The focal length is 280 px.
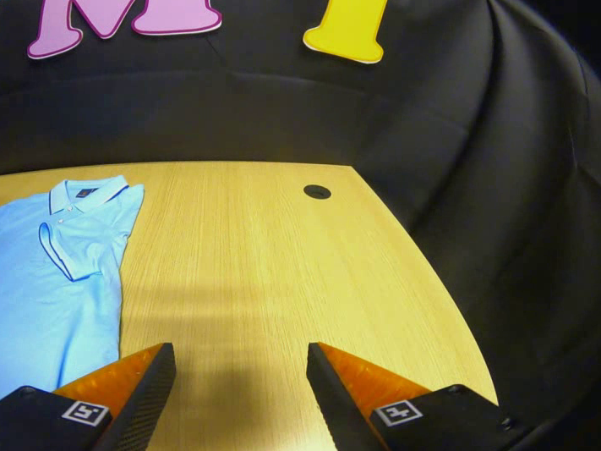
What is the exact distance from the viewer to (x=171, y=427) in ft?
0.51

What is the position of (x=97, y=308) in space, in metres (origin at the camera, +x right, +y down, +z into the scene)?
(-0.225, 0.110, 0.232)

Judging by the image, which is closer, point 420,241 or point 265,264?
point 265,264

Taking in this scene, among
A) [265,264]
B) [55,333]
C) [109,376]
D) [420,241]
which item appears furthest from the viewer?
[420,241]

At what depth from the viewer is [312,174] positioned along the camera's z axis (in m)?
0.60

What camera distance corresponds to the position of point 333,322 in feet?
0.97

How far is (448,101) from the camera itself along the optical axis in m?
0.52

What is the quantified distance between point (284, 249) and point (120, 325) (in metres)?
0.25

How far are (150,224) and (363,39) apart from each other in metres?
0.54

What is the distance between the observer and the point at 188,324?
256 millimetres

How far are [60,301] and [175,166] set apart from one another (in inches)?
16.59

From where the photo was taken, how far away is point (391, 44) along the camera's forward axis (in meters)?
0.41

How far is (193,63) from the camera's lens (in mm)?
370

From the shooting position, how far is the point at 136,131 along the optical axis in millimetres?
459

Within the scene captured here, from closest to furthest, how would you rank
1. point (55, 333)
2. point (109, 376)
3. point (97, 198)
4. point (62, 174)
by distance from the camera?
point (109, 376) < point (55, 333) < point (97, 198) < point (62, 174)

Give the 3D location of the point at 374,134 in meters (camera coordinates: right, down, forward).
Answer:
(0.183, -0.238, 0.592)

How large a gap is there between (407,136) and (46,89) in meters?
0.79

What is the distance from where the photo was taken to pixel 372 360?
25.9 centimetres

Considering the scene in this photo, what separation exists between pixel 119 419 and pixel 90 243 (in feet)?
1.11

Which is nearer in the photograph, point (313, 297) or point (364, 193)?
point (313, 297)

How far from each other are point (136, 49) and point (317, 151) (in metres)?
0.46

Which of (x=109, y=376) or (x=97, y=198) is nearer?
(x=109, y=376)

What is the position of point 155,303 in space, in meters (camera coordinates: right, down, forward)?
(-0.162, 0.103, 0.268)
